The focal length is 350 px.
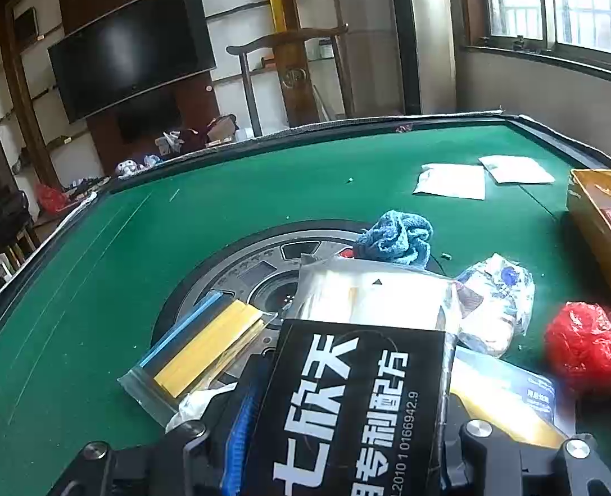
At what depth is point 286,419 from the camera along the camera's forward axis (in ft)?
0.260

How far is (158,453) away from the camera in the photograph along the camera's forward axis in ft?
0.214

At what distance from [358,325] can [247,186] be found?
399 mm

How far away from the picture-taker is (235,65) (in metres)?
2.109

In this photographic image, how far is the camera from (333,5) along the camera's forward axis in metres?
1.849

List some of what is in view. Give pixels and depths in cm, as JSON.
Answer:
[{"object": "box", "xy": [598, 236], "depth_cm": 20.7}, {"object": "yellow-blue sponge pack", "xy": [204, 348], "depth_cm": 20.4}, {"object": "blue crumpled cloth", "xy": [395, 239], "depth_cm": 23.4}, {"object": "table", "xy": [58, 297], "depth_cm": 32.9}, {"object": "red plastic ball", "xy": [592, 348], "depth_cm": 12.7}]

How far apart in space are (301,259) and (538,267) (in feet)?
0.650

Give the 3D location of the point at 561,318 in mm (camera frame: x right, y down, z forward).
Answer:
(142, 37, 152)

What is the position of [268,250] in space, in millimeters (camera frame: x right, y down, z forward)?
(-34, 2, 317)

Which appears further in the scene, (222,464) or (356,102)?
(356,102)

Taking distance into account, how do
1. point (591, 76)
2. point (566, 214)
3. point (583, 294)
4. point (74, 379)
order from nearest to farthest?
1. point (583, 294)
2. point (74, 379)
3. point (566, 214)
4. point (591, 76)

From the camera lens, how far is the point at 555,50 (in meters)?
1.086

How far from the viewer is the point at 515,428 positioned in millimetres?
99

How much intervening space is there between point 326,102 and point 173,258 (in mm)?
2161

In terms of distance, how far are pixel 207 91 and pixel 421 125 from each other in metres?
2.039

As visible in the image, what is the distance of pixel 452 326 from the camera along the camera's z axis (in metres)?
0.094

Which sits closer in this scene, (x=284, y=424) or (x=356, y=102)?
(x=284, y=424)

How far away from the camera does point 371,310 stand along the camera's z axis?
10.1cm
